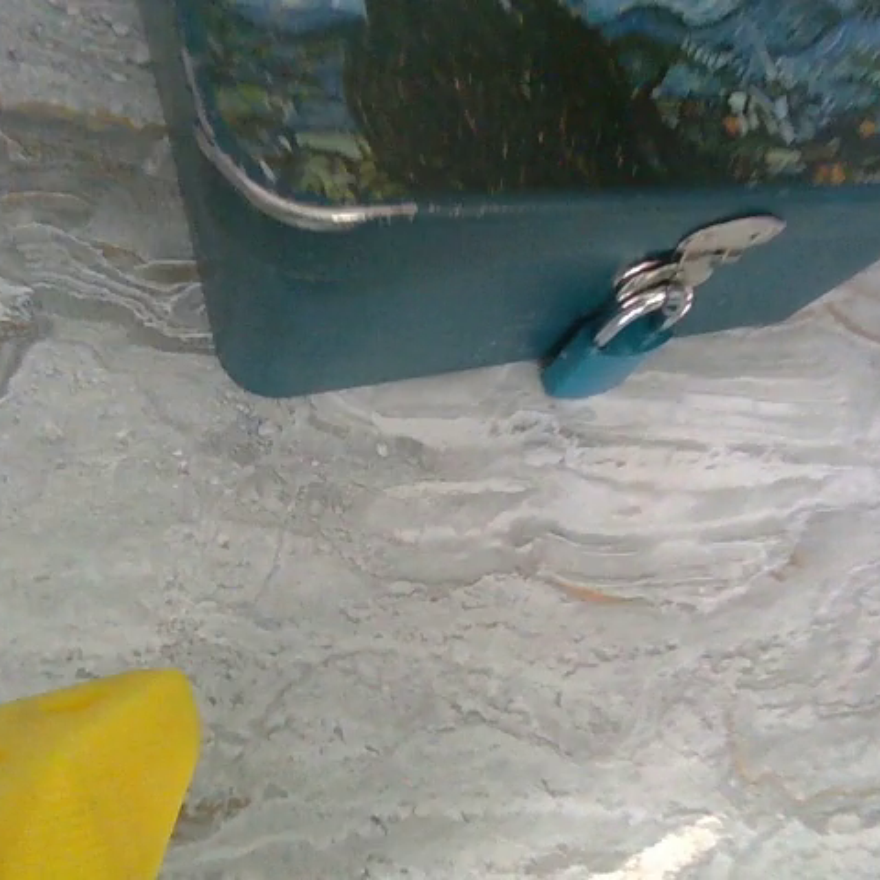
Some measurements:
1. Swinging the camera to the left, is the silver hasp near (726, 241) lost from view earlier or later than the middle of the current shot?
earlier
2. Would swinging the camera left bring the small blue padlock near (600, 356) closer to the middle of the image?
no
